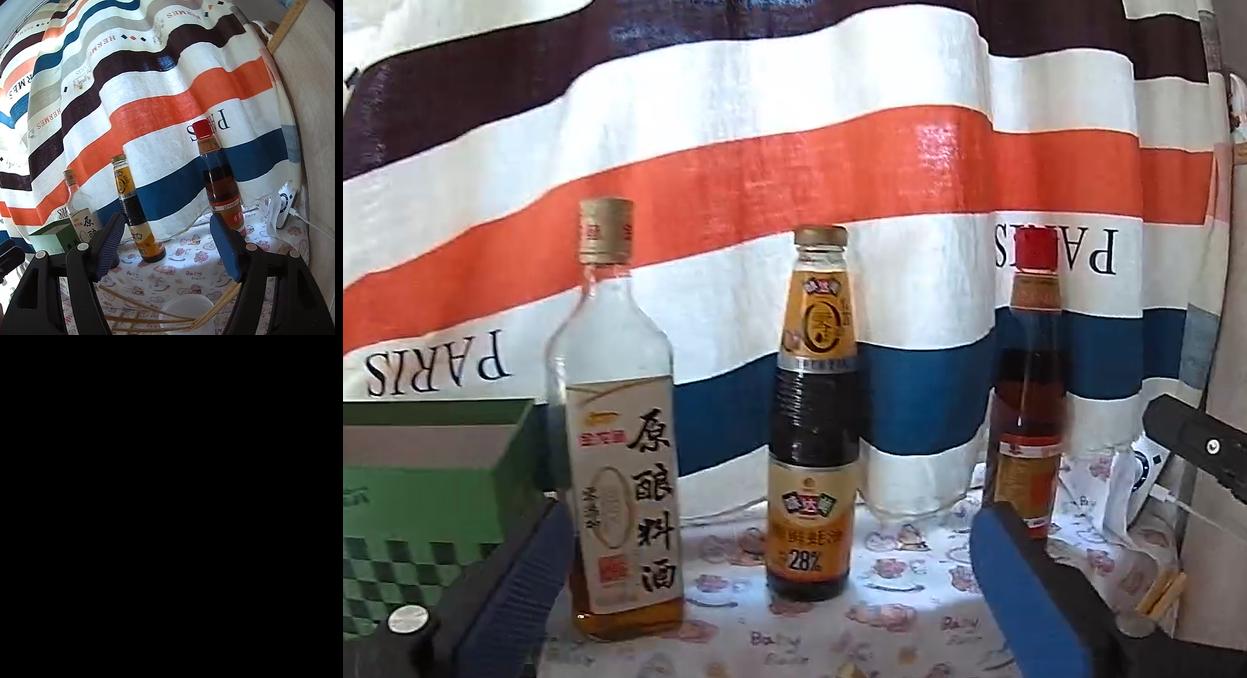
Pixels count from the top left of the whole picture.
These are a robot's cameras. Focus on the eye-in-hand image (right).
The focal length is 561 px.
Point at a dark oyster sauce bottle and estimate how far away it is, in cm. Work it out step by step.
Position in the image: (810, 417)
Opposite edges: (769, 411), (864, 417)
Span in the image = √((864 - 769)² + (417 - 411)²) = 95 px
Actual span ≈ 5.8 cm
Depth = focal length × actual span / span in the image = 561 × 5.8 / 95 = 34.3 cm
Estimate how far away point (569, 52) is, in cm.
31.0
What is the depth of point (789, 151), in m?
0.343
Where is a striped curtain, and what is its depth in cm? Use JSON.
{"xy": [677, 60], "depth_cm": 30.0}
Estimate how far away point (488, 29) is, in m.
0.272
